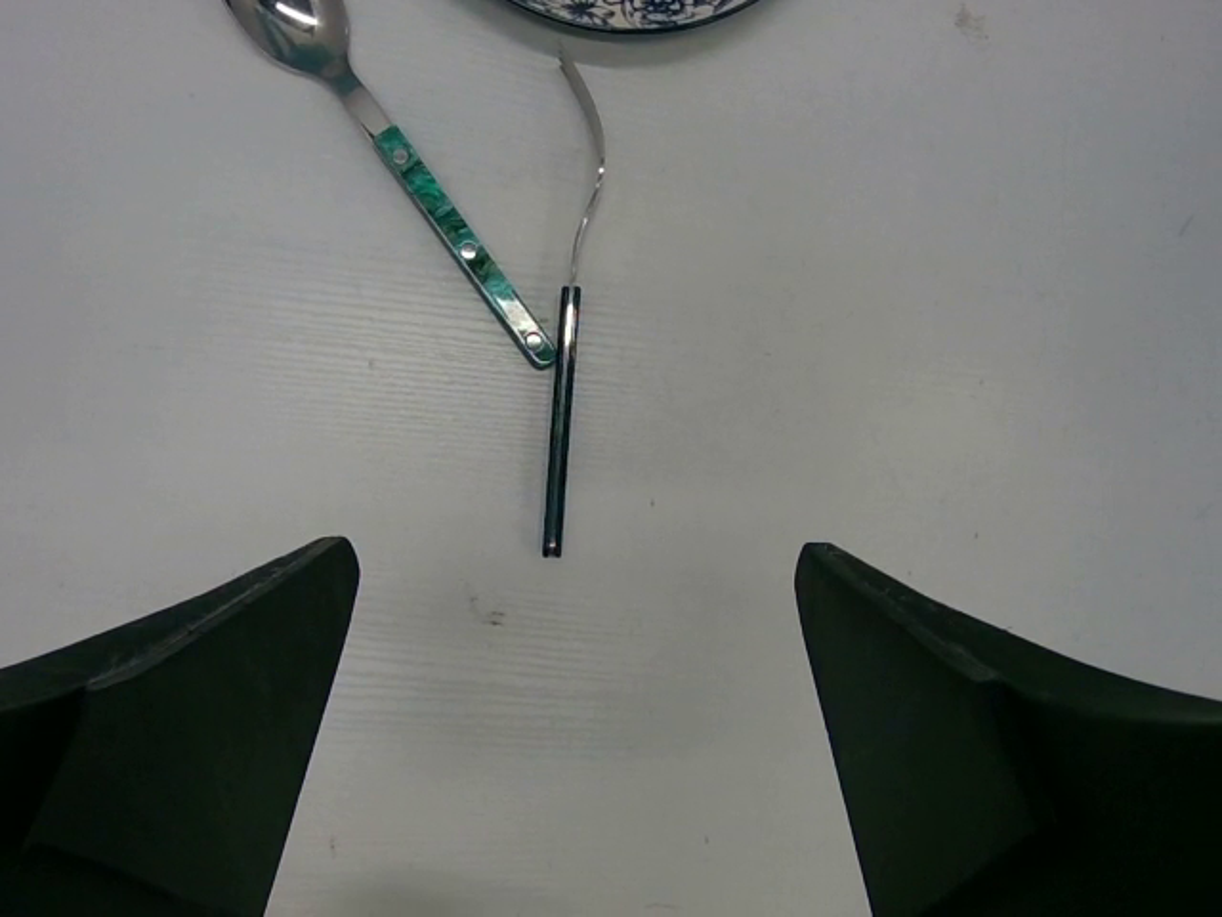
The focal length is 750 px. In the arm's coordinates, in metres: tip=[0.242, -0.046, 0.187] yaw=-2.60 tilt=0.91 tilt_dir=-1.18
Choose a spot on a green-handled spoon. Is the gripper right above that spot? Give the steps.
Green-handled spoon: at (409, 170)
Where the gripper would land: (514, 512)
Offset right in the picture ≈ -0.044 m
Offset up in the picture ≈ 0.140 m
Picture right, in the arm's axes = (cos(yaw), sin(yaw)) = (cos(-2.60), sin(-2.60)) = (-0.857, -0.516)
Picture up, in the arm's axes = (-sin(yaw), cos(yaw)) = (0.516, -0.857)
Move = offset right × picture right + offset up × picture up = -0.044 × (-0.857, -0.516) + 0.140 × (0.516, -0.857) = (0.110, -0.097) m
Goal = tip + move = (0.242, -0.046) + (0.110, -0.097) = (0.352, -0.143) m
Length of the move = √(0.110² + (-0.097)²) = 0.147 m
Lined up (within 0.02 m)? 0.147 ≥ 0.02, so no
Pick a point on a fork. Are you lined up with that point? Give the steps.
Fork: at (564, 384)
Where the gripper would land: (514, 512)
Offset right in the picture ≈ 0.020 m
Offset up in the picture ≈ 0.055 m
Picture right, in the arm's axes = (cos(yaw), sin(yaw)) = (cos(-2.60), sin(-2.60)) = (-0.857, -0.516)
Picture up, in the arm's axes = (-sin(yaw), cos(yaw)) = (0.516, -0.857)
Move = offset right × picture right + offset up × picture up = 0.020 × (-0.857, -0.516) + 0.055 × (0.516, -0.857) = (0.011, -0.057) m
Goal = tip + move = (0.242, -0.046) + (0.011, -0.057) = (0.253, -0.103) m
Length of the move = √(0.011² + (-0.057)²) = 0.058 m
Lined up (within 0.02 m)? 0.058 ≥ 0.02, so no
